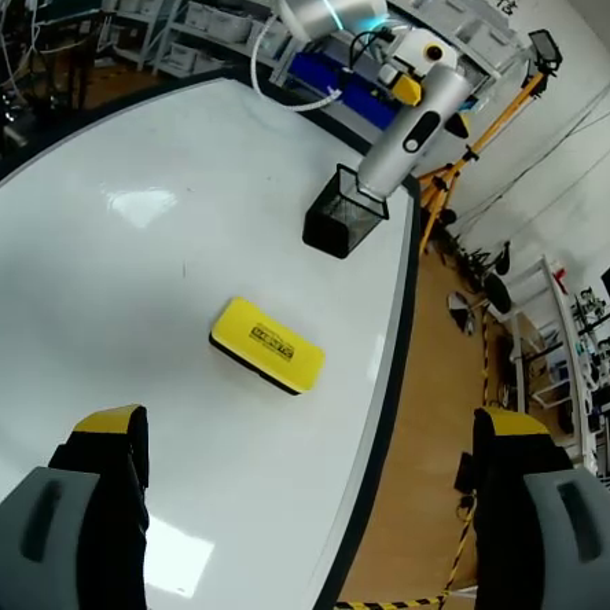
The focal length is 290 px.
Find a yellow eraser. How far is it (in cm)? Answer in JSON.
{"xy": [253, 338], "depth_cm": 26.4}
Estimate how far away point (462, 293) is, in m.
2.176
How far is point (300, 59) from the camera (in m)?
1.467
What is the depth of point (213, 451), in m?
0.213
